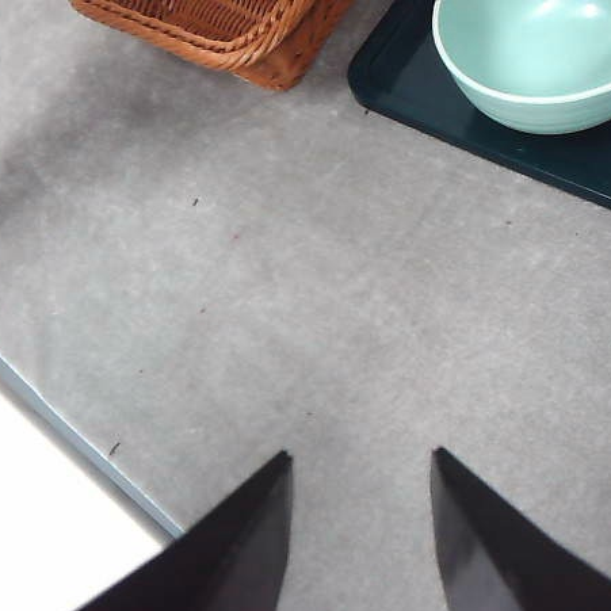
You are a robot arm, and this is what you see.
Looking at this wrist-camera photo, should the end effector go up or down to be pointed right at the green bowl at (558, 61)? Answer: Up
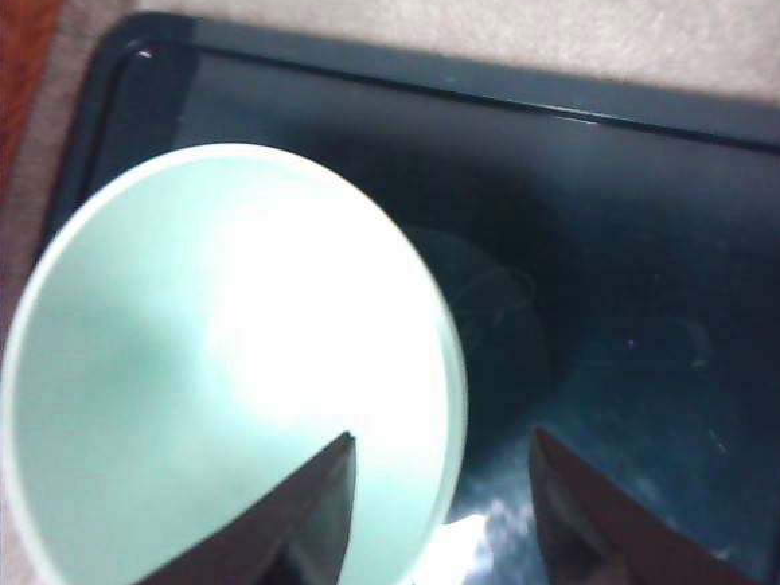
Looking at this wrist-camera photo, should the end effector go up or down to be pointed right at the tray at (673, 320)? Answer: Up
